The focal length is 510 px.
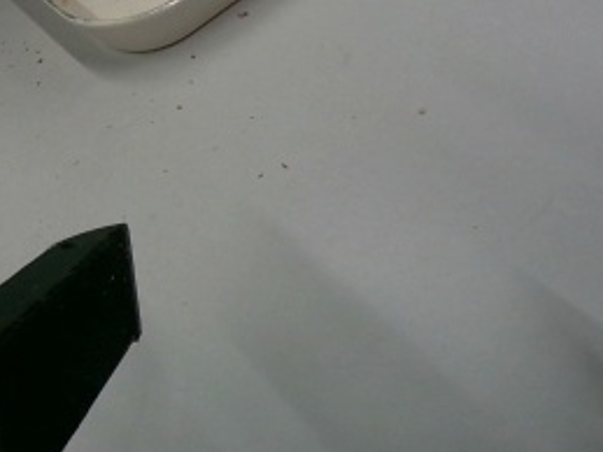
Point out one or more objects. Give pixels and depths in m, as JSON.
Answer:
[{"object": "tray", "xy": [152, 24], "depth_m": 0.165}]

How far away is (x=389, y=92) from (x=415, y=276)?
6.1 centimetres

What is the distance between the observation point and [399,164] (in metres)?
0.138

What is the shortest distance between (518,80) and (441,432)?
101 millimetres

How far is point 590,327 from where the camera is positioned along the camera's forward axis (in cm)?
10.8

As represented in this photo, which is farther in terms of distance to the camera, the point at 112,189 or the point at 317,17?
the point at 317,17

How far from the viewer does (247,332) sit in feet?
0.405

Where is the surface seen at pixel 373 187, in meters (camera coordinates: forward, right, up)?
(0.136, 0.020, 0.010)

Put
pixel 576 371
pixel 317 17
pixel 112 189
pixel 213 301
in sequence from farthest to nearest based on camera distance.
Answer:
pixel 317 17 → pixel 112 189 → pixel 213 301 → pixel 576 371

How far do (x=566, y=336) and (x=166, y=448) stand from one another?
0.298 ft

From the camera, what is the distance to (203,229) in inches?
5.51

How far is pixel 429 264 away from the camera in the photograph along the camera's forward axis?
0.123m

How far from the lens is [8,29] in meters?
0.204

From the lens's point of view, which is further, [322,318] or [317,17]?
[317,17]

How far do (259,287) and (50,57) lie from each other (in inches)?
5.09

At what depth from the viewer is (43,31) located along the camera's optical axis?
199mm

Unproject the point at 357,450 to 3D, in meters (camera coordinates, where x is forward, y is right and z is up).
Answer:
(0.106, 0.012, -0.047)

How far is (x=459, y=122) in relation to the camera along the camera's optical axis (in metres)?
0.141
